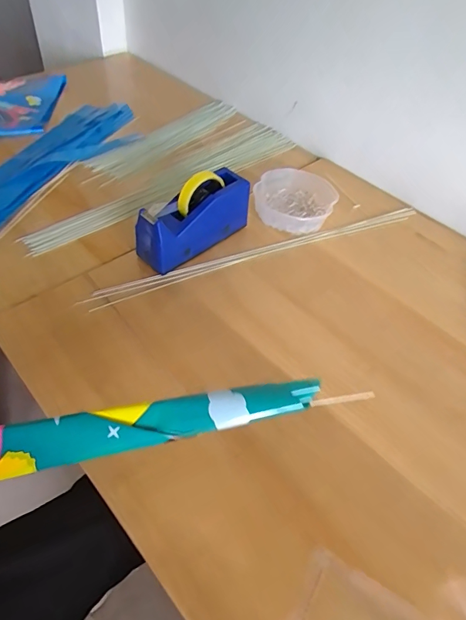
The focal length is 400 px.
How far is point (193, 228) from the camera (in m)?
0.627
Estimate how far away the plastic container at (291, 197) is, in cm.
78.0
